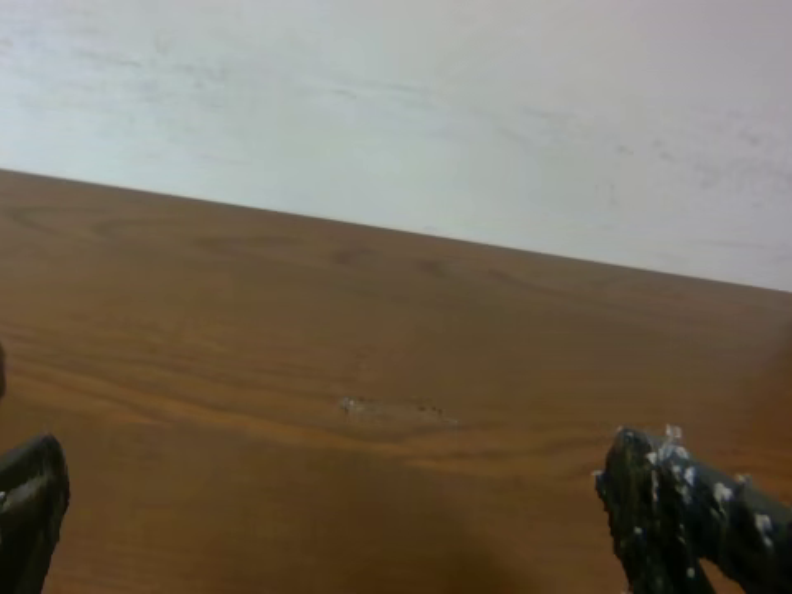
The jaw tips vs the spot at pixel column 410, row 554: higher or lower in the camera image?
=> higher
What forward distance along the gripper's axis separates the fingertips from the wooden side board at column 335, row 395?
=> 0.235 meters
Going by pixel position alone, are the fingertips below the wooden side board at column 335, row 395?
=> yes
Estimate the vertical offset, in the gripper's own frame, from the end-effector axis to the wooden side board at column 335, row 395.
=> down by 0.145 meters
